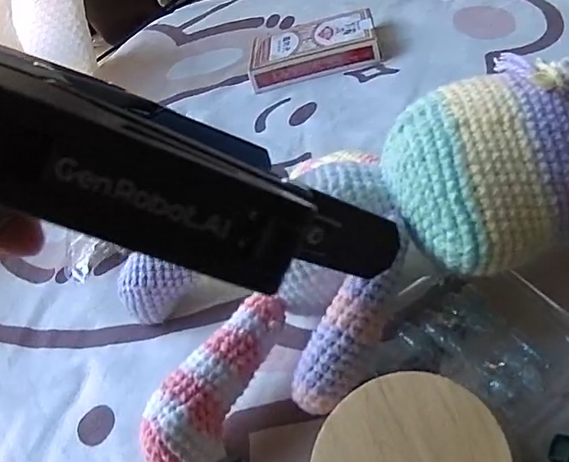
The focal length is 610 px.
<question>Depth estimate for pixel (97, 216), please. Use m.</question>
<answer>0.101m</answer>
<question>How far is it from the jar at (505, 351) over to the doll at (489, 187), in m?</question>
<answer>0.066m</answer>
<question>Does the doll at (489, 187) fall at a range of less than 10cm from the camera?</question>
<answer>No</answer>
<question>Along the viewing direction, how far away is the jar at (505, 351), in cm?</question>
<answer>21.5cm</answer>
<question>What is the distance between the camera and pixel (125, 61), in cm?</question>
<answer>54.2cm</answer>
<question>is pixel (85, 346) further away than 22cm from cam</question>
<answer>Yes</answer>
